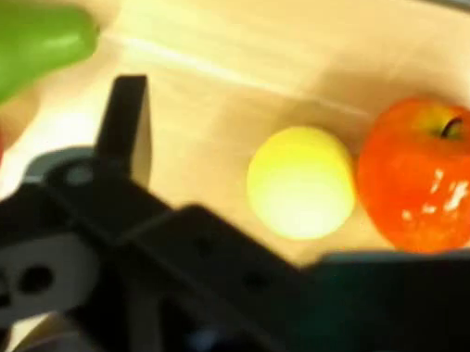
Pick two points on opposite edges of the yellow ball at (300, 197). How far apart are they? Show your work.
True size ≈ 6.3 cm
Opposite edges: (295, 126), (304, 240)
Size in the image = √((304 − 295)² + (240 − 126)²) = 114 px
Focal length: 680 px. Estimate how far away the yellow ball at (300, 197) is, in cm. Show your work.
Distance = focal length × true size / size in the image = 680 × 6.3 / 114 = 37.6 cm
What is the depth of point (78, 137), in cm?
40.3
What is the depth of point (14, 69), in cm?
32.8
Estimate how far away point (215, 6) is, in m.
0.36
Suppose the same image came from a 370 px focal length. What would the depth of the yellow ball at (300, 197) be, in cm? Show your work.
Distance = focal length × true size / size in the image = 370 × 6.3 / 114 = 20.4 cm
